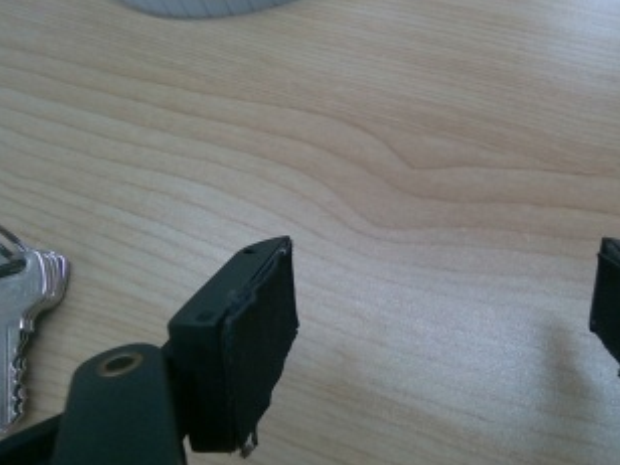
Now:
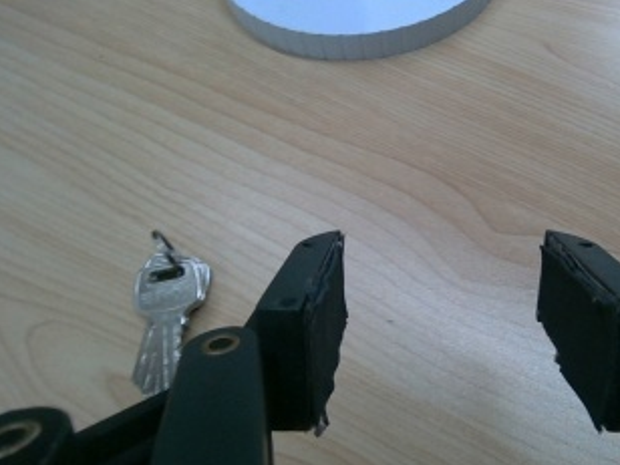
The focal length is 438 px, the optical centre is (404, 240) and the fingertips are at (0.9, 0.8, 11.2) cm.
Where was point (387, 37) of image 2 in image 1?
out of view
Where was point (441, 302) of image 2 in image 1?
[356, 258]
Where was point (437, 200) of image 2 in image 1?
[343, 144]
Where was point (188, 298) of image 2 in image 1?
[29, 297]
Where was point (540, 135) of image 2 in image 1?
[457, 60]
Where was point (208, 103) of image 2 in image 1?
[73, 80]
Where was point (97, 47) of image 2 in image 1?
out of view
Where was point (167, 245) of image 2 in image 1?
[10, 238]
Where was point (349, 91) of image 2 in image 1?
[236, 45]
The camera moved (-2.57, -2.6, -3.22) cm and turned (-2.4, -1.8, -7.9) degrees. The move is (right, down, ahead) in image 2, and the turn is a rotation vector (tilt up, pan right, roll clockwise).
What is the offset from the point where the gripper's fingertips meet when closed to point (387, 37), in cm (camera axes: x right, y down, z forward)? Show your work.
Match in image 1: out of view, so can't triangulate
Depth by eye ≈ 21.6 cm
Right of the camera = (x - centre x) · depth / focal length = (387 - 404) · 21.6 / 438 = -0.8 cm
Down from the camera = (y - centre y) · depth / focal length = (37 - 240) · 21.6 / 438 = -10.0 cm
From the fingertips = (right, down, depth) - fingertips = (-0.8, -10.0, 21.6) - (0.9, 0.8, 11.2) = (-1.7, -10.8, 10.4) cm
Between the fingers? no
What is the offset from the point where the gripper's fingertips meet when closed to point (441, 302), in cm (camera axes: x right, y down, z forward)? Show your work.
Match in image 1: (356, 258)
Lens distortion: small
Corrected for the turn = (356, 258) rotated by (2.4, 1.8, 7.9) degrees = (369, 234)
Shift in x = 369 - 441 = -72 px
Pixels from centre = 369 - 404 = -35 px
Depth = (focal length · move right - pixels from centre · move ahead) / shift = (438 · (-2.57) - (-35) · (-3.22)) / (-72) = (-1125.66 - 112.7) / (-72) = -1238.36 / (-72) = 17.2 cm
Right of the camera = (x - centre x) · depth / focal length = (441 - 404) · 17.2 / 438 = 1.5 cm
Down from the camera = (y - centre y) · depth / focal length = (302 - 240) · 17.2 / 438 = 2.4 cm
From the fingertips = (right, down, depth) - fingertips = (1.5, 2.4, 17.2) - (0.9, 0.8, 11.2) = (0.6, 1.6, 6.0) cm
Between the fingers? no
